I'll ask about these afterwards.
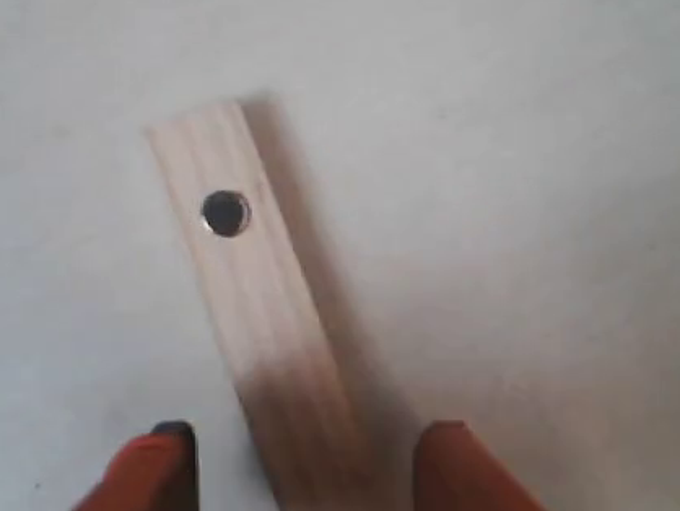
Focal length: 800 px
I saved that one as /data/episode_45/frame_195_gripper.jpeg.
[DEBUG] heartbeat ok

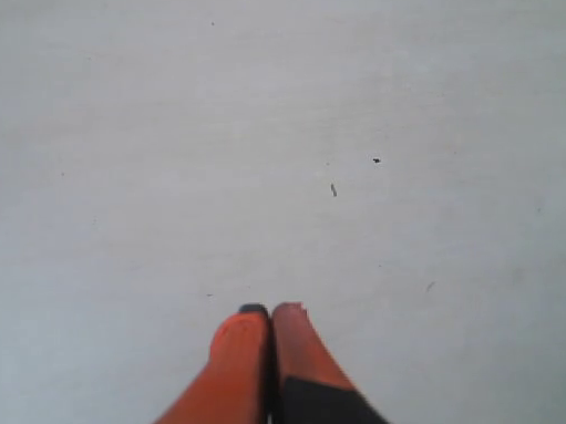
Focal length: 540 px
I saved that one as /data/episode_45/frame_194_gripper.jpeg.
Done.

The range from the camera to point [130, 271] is 326 millimeters.
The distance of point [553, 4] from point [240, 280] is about 310 millimeters.
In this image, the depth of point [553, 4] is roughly 412 millimeters.
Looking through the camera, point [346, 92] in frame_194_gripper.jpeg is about 378 millimeters away.
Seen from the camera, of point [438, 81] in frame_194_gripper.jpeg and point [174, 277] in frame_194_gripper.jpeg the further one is point [438, 81] in frame_194_gripper.jpeg.
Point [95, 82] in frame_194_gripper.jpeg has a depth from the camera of 375 millimeters.
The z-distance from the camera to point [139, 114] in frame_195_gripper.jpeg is 137 millimeters.
